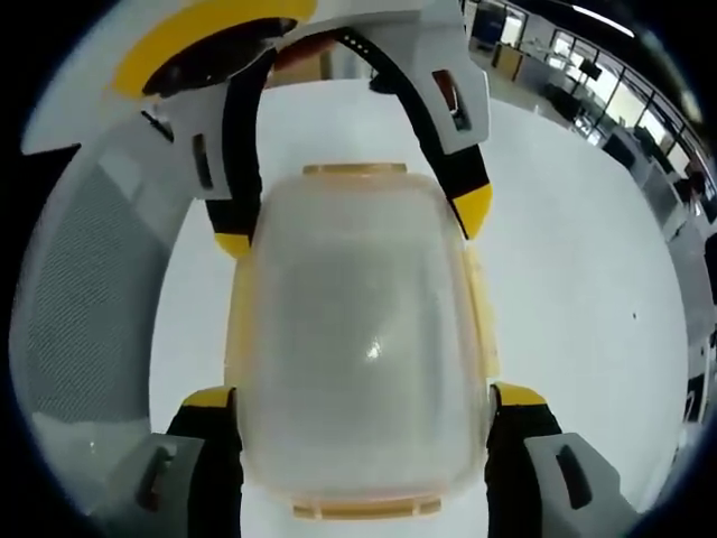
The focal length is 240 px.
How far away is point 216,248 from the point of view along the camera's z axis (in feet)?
0.629

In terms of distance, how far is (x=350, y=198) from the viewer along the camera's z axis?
0.532 feet

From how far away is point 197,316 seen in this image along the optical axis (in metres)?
0.166

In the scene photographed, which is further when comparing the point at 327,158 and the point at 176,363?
the point at 327,158

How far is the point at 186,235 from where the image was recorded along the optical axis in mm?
198

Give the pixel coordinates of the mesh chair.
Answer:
(90, 291)

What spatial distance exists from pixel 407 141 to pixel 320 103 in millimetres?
169

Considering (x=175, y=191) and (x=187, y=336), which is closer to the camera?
(x=187, y=336)

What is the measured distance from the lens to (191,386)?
0.142 metres

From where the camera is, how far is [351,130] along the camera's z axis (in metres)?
0.262

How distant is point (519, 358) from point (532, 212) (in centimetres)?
17.0

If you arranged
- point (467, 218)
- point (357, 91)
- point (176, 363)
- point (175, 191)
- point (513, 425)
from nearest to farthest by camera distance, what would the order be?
point (513, 425), point (467, 218), point (176, 363), point (175, 191), point (357, 91)

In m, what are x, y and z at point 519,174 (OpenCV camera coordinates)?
(0.209, -0.136, 0.245)

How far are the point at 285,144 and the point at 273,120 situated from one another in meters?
0.082

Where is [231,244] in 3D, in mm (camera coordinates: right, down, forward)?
(-64, -15, 102)

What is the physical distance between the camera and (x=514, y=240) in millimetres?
200

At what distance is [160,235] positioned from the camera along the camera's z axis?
0.653 ft

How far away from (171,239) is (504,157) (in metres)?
0.439
